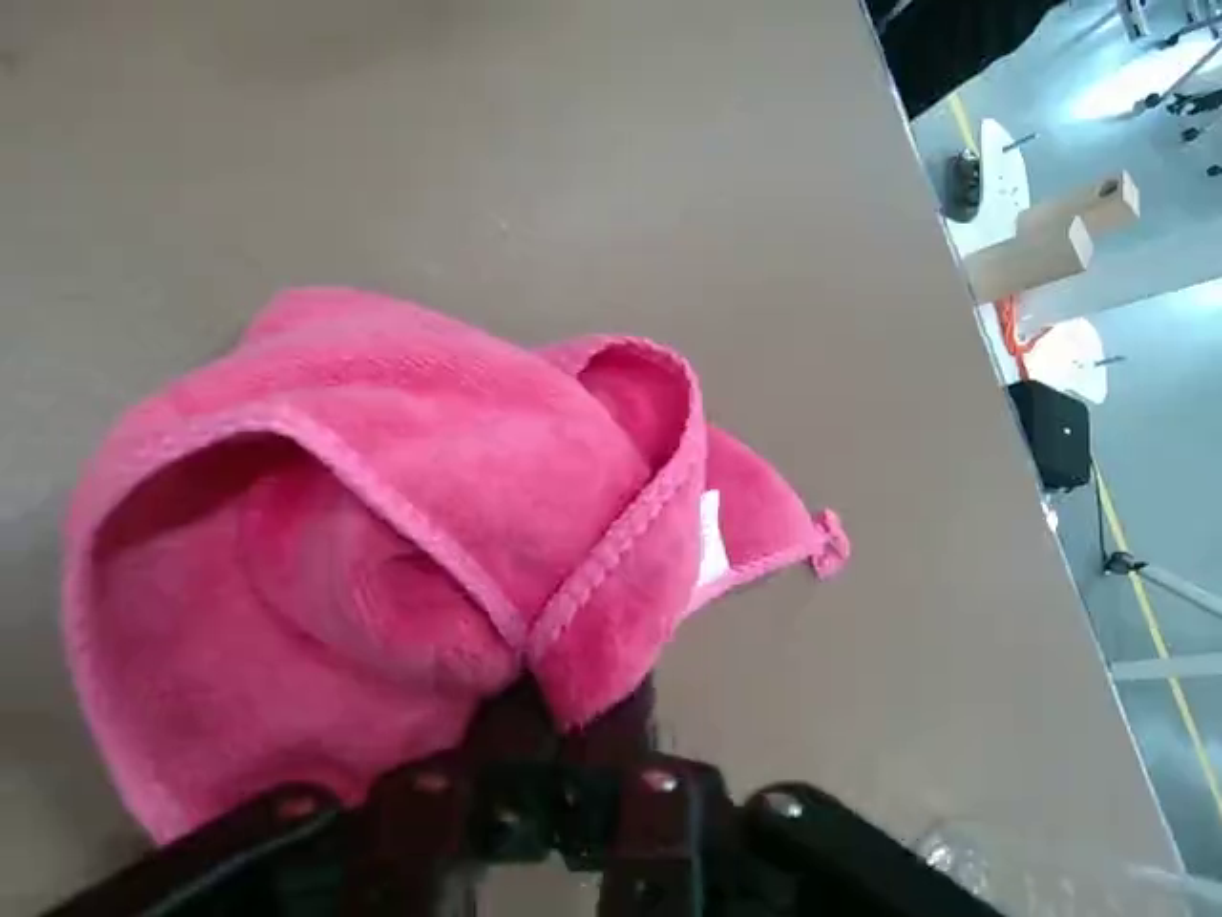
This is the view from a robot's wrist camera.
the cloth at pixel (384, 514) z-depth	12.6 cm
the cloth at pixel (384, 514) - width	12.4 cm
